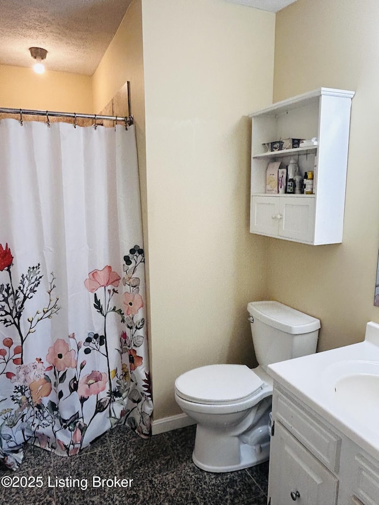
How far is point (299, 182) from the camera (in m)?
1.828
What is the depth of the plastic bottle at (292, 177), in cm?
185.8
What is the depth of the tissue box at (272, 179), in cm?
201.6
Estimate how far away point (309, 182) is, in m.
1.717
